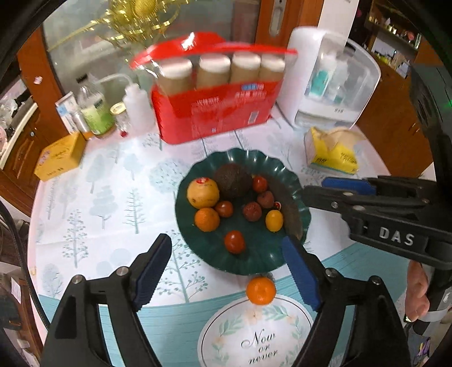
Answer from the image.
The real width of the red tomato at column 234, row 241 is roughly 1.2 inches.
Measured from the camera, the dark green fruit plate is 10.6 inches away.
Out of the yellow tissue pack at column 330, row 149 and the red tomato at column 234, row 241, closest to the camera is the red tomato.
